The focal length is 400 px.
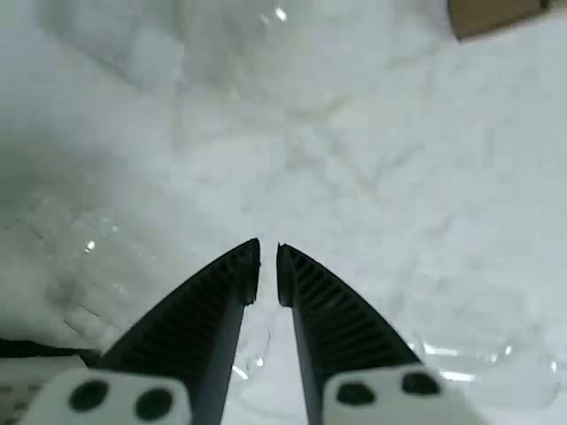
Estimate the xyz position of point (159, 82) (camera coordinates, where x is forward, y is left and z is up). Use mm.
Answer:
(197, 65, 64)

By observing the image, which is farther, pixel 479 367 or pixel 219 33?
pixel 479 367

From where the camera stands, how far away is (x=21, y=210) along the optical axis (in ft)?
0.652

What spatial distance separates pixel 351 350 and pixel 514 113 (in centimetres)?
20.6

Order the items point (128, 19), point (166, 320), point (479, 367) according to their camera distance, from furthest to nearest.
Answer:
point (479, 367) > point (128, 19) > point (166, 320)

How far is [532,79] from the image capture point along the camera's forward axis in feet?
0.770

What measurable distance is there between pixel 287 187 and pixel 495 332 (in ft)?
0.531

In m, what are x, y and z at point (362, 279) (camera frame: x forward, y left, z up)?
(0.233, -0.041, -0.039)

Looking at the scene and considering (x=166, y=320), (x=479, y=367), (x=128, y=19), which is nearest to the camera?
(x=166, y=320)

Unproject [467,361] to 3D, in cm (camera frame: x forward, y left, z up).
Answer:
(25.1, -10.9, -9.3)

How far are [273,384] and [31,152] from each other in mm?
179

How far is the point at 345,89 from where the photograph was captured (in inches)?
8.39

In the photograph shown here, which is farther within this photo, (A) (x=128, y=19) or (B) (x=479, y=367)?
(B) (x=479, y=367)

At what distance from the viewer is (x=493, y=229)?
0.243 metres

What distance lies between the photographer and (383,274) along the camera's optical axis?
0.768 feet

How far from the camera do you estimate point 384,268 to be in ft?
0.765

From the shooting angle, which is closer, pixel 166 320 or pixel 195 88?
pixel 166 320

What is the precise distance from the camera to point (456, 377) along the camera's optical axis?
0.252m

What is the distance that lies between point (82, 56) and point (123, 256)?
0.101m

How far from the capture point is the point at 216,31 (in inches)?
7.72

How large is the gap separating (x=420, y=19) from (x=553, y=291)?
19.0 centimetres

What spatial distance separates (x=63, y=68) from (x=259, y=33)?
94 mm

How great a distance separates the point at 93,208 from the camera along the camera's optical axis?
8.17 inches
